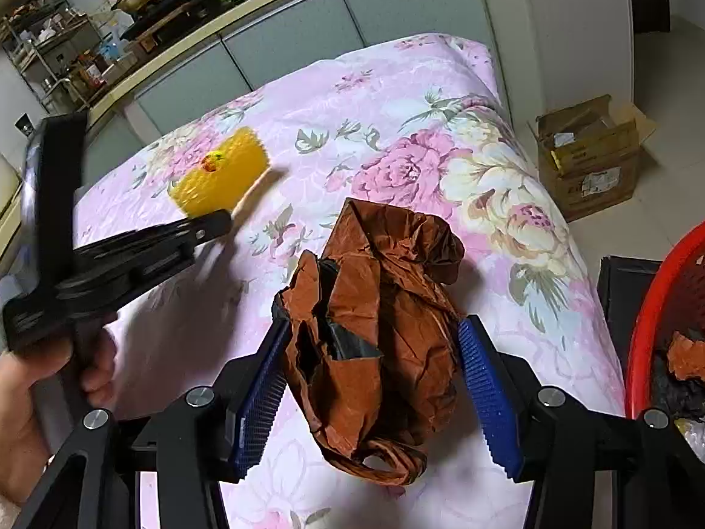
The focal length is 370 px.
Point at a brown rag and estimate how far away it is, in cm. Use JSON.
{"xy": [371, 355], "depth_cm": 9.9}
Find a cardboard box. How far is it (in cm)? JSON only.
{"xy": [590, 144], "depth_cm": 79.7}
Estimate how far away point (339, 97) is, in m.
0.346
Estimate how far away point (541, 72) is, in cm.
80.1
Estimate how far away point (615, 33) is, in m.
0.706
